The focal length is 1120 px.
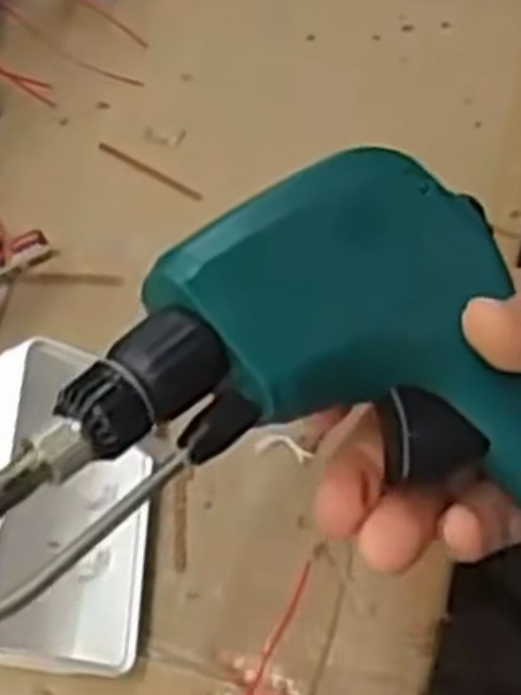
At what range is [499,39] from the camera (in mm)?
430

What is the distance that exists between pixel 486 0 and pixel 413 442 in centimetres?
23.3

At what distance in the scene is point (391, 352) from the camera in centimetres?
27.6

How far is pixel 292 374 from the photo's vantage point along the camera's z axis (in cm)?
26.4

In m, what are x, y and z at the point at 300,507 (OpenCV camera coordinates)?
(0.013, 0.050, 0.363)

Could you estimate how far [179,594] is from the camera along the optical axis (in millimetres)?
361

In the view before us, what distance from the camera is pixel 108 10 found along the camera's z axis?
1.468 ft

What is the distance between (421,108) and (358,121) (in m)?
0.025

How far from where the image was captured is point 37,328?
1.322 feet

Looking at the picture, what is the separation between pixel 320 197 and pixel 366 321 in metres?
0.035

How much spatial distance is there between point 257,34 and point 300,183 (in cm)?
17.9

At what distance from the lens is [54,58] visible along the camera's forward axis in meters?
0.437

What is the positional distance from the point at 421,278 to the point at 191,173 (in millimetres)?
157

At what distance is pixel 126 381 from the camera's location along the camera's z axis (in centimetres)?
24.7

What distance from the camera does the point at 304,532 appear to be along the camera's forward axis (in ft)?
1.185

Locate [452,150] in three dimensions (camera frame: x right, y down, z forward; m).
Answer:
(0.073, -0.074, 0.412)

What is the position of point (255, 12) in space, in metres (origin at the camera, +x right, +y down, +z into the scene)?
(-0.002, -0.137, 0.445)

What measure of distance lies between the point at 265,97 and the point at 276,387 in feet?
0.642
